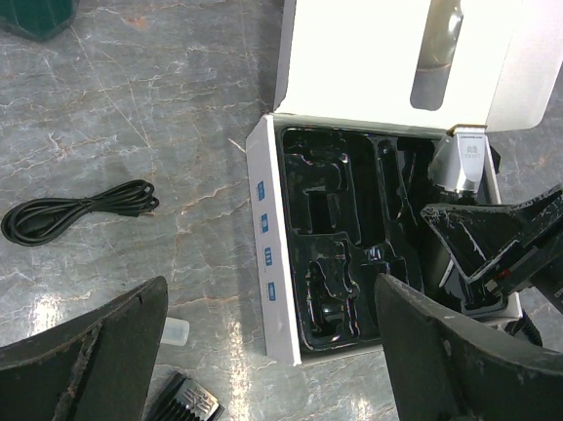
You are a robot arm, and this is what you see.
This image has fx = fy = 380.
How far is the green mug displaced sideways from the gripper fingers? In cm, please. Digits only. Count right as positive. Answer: -17.4
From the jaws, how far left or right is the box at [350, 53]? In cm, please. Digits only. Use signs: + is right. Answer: 6.7
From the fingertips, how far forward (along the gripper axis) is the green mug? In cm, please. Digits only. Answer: 22.3
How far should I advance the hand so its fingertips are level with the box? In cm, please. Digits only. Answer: 24.5
